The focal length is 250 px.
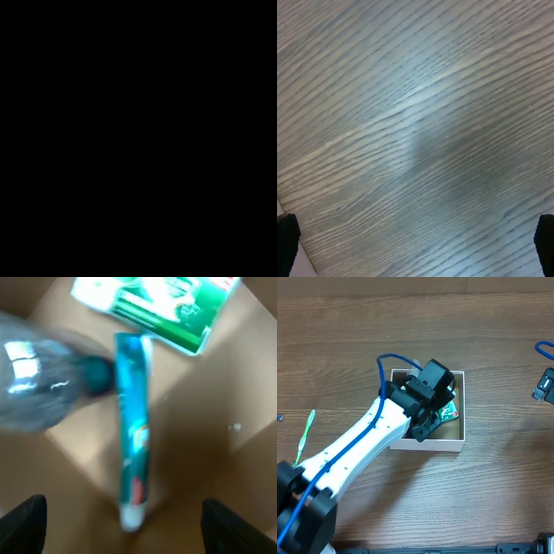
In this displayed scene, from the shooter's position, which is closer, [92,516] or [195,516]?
[195,516]

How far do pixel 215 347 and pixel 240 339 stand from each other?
0.02 metres

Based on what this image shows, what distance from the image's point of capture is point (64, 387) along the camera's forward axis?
10.1 centimetres

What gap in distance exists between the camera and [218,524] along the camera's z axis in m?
0.08

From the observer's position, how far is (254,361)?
0.18 meters

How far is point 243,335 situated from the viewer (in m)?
0.17

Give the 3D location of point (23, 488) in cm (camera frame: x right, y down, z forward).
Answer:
(-7.1, 4.5, 15.1)

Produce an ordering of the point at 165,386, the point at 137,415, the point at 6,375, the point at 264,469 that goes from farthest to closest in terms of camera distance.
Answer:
the point at 165,386 > the point at 137,415 > the point at 264,469 > the point at 6,375

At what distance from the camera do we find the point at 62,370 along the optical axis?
101mm

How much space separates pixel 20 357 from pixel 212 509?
86 millimetres

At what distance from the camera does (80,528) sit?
0.17 m

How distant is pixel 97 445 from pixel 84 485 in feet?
0.11

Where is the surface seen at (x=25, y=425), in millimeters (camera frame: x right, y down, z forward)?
(-47, 4, 102)

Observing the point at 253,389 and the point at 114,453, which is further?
the point at 114,453

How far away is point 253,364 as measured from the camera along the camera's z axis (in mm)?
178

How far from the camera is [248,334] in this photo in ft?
0.57

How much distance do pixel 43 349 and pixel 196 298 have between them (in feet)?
0.32

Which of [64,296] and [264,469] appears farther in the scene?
[64,296]

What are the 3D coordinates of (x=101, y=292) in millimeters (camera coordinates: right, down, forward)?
(-23, -76, 155)

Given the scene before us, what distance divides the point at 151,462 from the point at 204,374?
0.08 meters

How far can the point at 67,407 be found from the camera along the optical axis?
0.348 feet

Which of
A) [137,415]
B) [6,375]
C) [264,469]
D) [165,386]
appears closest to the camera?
[6,375]

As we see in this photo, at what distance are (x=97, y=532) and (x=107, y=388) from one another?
4.00 inches
